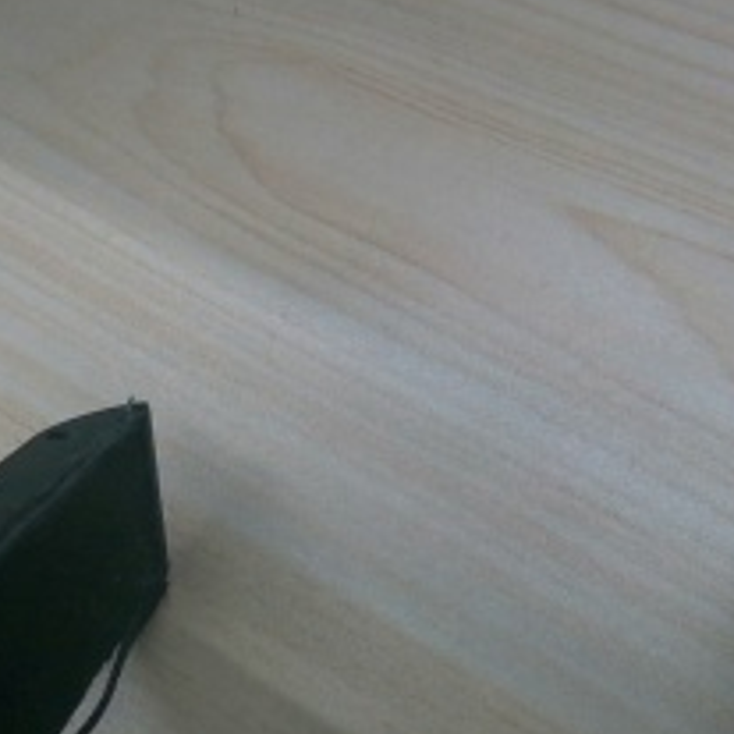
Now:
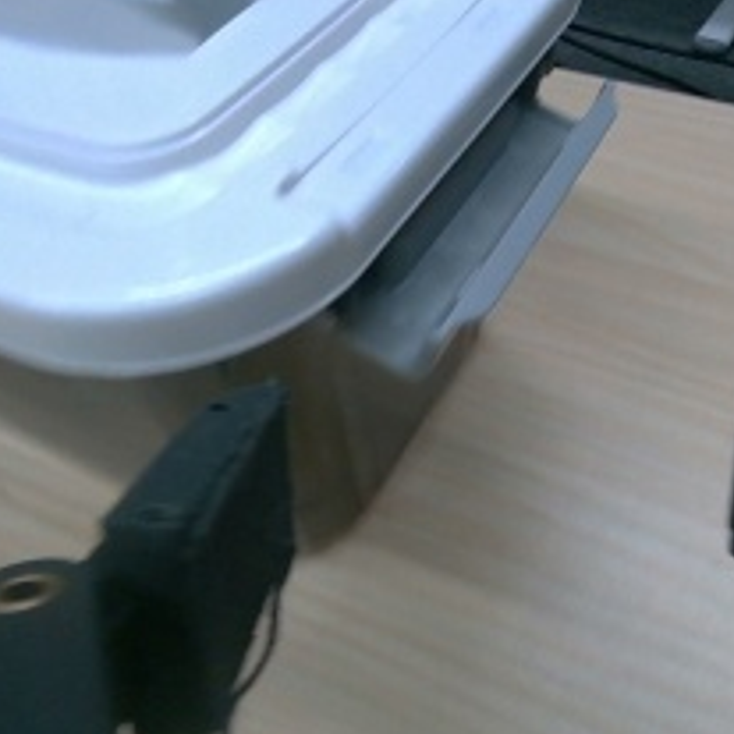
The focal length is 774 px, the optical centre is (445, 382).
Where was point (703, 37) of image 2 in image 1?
out of view
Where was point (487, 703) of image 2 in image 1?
[569, 14]
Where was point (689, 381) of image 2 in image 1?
out of view
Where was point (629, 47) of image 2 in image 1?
out of view
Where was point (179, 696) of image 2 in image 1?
on the gripper
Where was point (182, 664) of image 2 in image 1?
on the gripper
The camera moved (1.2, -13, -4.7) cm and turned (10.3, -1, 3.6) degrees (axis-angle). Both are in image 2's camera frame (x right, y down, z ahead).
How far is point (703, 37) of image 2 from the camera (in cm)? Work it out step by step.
In image 1: out of view, so can't triangulate
Depth ≈ 151.4 cm
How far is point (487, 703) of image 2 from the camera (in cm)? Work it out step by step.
In image 1: (569, 14)
Lens distortion: small
With the camera's turn undone = (569, 14) rotated by (-10.3, 1, -3.6) degrees = (557, 165)
Disparity in y = 165 - 703 = -538 px
Pixels from centre = 165 - 382 = -217 px
Depth = (focal length · move down - pixels from centre · move ahead) / disparity = (774 · (-13) - (-217) · (-4.7)) / (-538) = (-10062 - 1019.9) / (-538) = -11081.9 / (-538) = 20.6 cm
